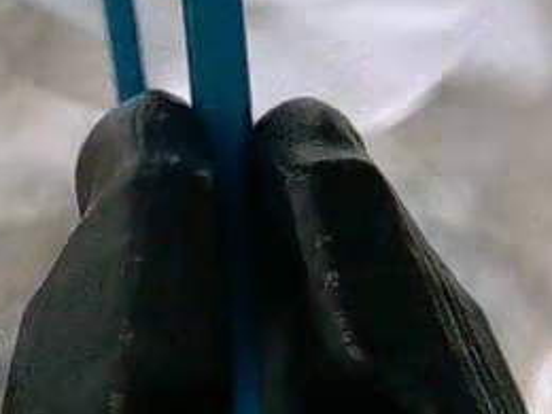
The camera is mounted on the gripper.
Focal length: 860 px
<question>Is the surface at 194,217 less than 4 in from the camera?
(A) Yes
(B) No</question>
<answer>A</answer>
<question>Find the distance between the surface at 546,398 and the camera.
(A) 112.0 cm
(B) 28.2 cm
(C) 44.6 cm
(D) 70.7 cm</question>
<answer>D</answer>
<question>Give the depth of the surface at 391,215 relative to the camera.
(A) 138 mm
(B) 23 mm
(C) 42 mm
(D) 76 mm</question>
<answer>D</answer>
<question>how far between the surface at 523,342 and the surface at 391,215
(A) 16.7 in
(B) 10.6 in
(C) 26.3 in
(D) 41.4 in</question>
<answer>C</answer>
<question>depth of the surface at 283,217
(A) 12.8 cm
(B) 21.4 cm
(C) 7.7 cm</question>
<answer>C</answer>
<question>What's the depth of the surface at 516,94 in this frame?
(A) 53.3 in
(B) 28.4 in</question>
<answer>B</answer>
